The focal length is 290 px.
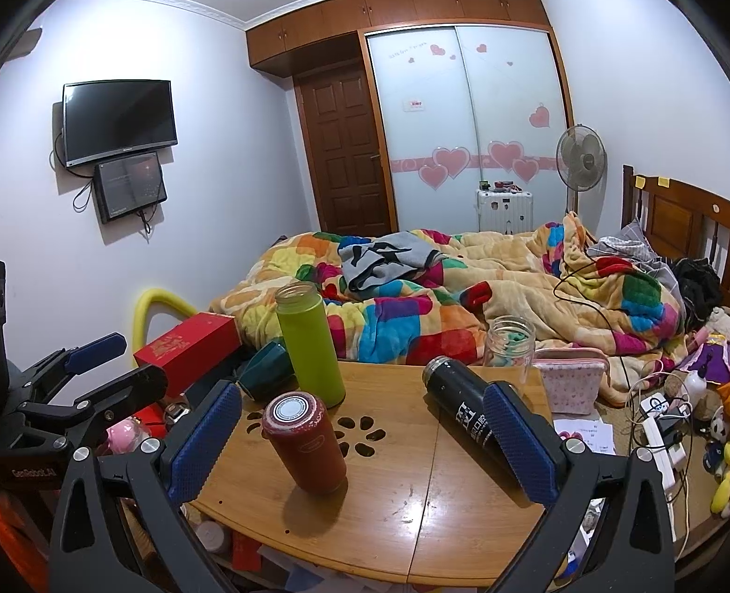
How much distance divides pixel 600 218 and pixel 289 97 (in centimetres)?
308.0

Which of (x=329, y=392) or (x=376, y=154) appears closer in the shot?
(x=329, y=392)

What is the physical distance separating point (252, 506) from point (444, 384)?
0.938 ft

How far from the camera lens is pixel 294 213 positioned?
2733mm

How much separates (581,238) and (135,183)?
1.923 meters

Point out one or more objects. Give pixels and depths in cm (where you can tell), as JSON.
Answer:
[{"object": "pink pouch", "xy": [574, 381], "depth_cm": 45.3}, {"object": "clear glass jar", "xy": [510, 345]}]

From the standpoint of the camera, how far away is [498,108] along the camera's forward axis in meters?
1.667

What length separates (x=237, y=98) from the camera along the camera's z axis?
175.7 cm

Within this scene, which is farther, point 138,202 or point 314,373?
point 138,202

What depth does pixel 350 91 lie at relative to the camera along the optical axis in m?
2.358

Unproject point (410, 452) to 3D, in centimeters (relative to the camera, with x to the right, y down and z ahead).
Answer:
(5.6, 19.2, 31.5)

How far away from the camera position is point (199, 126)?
4.712 ft

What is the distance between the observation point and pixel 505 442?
0.089 m

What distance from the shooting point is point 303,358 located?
370mm

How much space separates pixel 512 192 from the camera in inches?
62.47

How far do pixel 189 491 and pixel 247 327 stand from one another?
744 millimetres

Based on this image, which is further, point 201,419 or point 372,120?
point 372,120

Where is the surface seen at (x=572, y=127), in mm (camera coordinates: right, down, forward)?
(1274, -1043, 1194)
